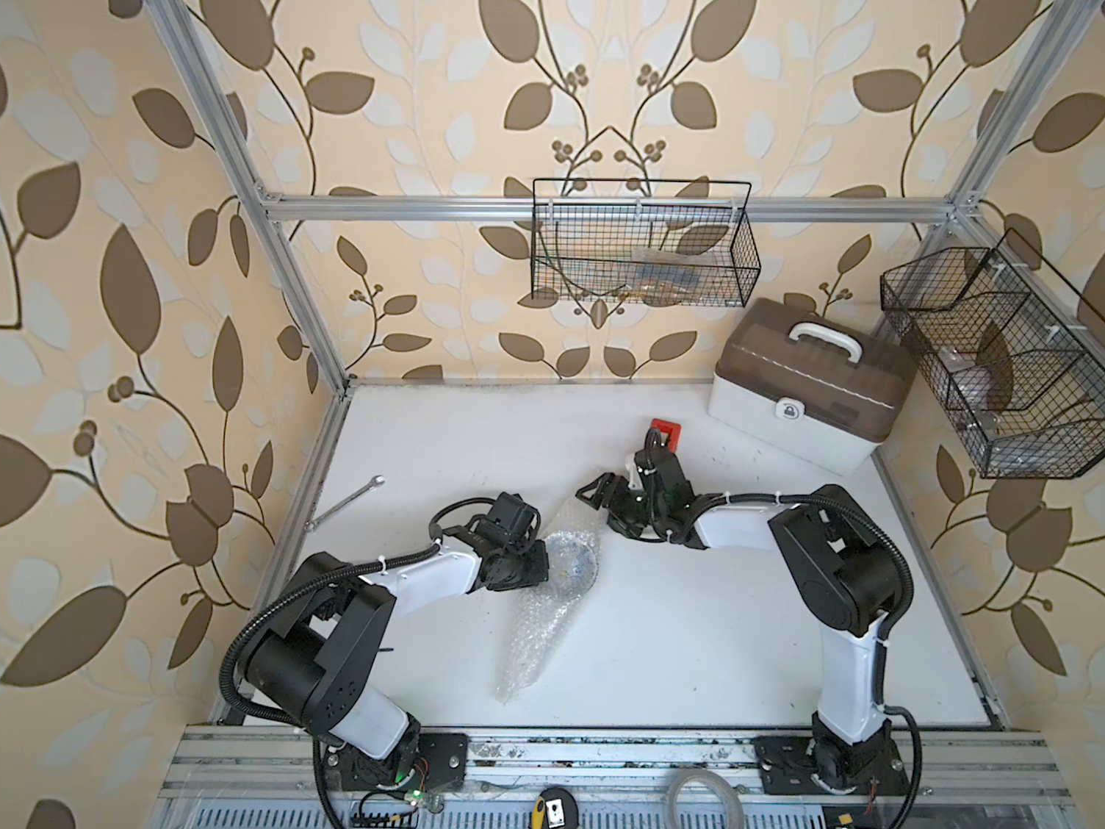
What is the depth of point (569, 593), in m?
0.855
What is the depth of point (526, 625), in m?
0.813
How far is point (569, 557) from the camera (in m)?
0.875
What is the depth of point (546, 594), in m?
0.840
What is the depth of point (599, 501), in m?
0.895
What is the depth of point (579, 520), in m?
0.932
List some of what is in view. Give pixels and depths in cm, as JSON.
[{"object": "white brown storage box", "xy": [823, 390], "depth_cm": 93.1}]
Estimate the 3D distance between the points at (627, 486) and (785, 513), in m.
0.353
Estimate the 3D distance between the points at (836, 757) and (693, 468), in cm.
54.9
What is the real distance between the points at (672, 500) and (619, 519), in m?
0.124
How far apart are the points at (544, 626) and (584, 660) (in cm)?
9.6
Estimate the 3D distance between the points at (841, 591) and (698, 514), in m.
0.225
